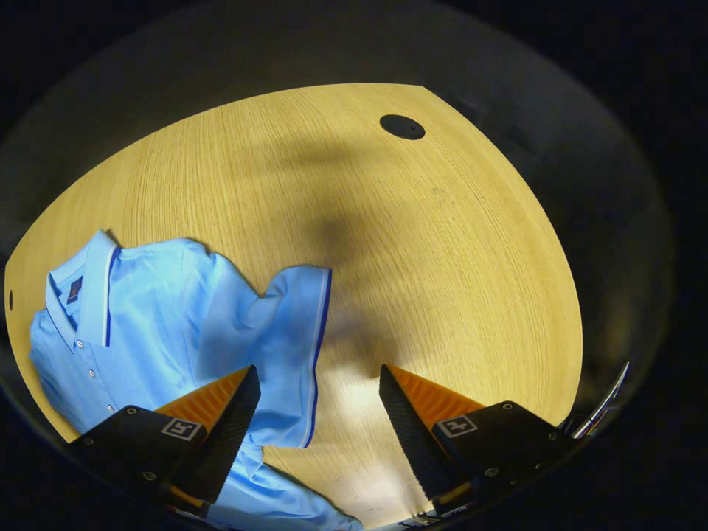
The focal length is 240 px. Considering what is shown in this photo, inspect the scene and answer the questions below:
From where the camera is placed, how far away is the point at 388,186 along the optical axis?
0.615 feet

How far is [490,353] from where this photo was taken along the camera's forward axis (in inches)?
6.17

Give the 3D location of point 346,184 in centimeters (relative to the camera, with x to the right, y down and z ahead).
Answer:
(-0.4, -7.5, 18.2)

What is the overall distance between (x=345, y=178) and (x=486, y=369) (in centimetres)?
21.1

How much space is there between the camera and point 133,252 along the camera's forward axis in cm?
13.7

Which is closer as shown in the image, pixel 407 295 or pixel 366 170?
pixel 407 295

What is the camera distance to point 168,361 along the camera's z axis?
119 mm

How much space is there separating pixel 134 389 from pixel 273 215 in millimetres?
202

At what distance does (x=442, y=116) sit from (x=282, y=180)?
0.248 meters

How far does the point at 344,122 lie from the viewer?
0.692 feet

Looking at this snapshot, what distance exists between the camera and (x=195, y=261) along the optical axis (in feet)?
0.475

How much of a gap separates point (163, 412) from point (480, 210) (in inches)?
10.91

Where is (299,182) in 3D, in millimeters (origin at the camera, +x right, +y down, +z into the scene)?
(-42, -77, 178)

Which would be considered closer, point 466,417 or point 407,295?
point 466,417

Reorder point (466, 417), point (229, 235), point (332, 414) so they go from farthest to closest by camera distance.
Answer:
point (229, 235) → point (332, 414) → point (466, 417)

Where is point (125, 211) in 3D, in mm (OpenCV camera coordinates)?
(-226, -67, 147)

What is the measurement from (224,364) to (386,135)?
273mm

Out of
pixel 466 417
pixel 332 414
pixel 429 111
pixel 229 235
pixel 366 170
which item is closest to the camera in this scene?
pixel 466 417

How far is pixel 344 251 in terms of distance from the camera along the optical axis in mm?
165

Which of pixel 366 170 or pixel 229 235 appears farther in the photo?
pixel 366 170

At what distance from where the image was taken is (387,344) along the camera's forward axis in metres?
0.149

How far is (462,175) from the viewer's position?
0.680ft

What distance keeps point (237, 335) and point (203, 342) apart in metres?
0.027
